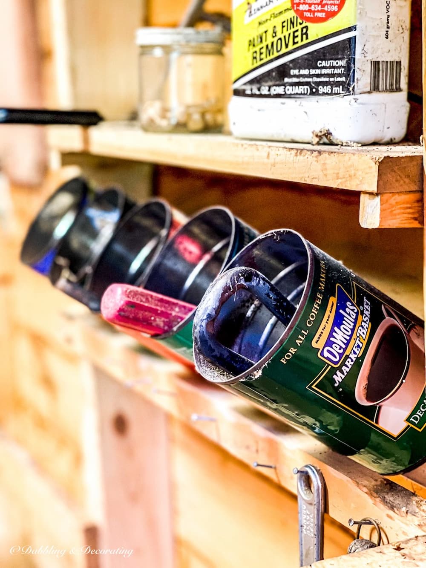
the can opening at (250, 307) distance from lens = 66 centimeters
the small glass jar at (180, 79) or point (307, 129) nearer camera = point (307, 129)
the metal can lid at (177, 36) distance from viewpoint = 80 centimeters
